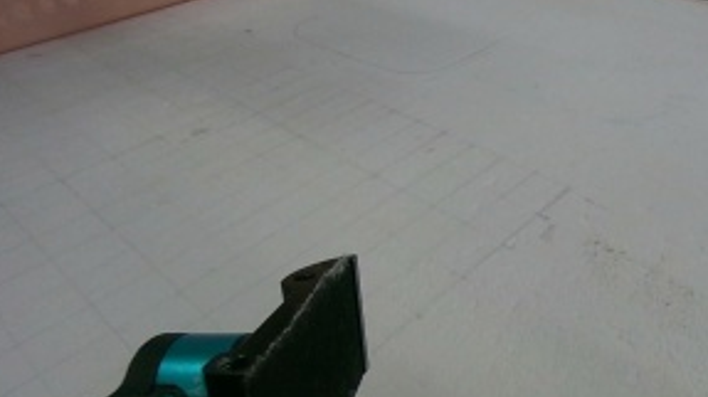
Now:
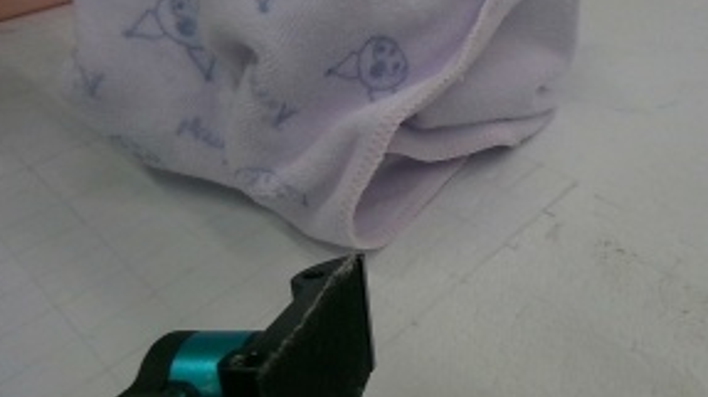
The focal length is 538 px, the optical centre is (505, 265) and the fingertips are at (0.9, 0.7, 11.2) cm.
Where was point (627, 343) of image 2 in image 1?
[615, 332]
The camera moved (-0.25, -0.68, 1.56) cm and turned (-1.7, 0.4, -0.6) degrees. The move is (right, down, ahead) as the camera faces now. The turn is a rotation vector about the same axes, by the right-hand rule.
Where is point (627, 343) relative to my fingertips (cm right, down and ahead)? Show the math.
Match in image 1: (615, 332)
Lens distortion: small
With the camera's turn undone = (615, 332) rotated by (1.7, -0.4, 0.6) degrees = (610, 317)
Shift in y = 317 - 343 = -26 px
Pixels from centre = 317 - 265 = 52 px
Depth = (focal length * move down - pixels from centre * move ahead) / shift = (538 * (-0.68) - 52 * 1.56) / (-26) = (-365.84 - 81.12) / (-26) = -446.96 / (-26) = 17.2 cm
Right of the camera = (x - centre x) * depth / focal length = (627 - 505) * 17.2 / 538 = 3.9 cm
Down from the camera = (y - centre y) * depth / focal length = (343 - 265) * 17.2 / 538 = 2.5 cm
Offset = (right, down, depth) - fingertips = (3.9, 2.5, 17.2) - (0.9, 0.7, 11.2) = (3.0, 1.8, 6.0) cm
Between the fingers? no
